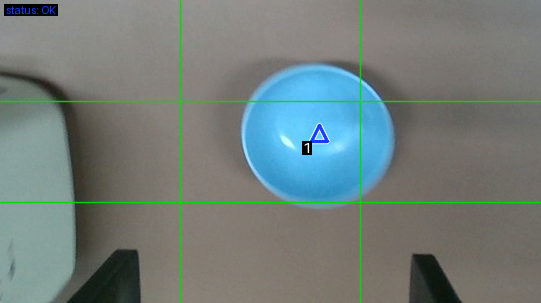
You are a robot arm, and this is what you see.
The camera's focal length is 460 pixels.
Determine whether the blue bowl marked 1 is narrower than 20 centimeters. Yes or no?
yes
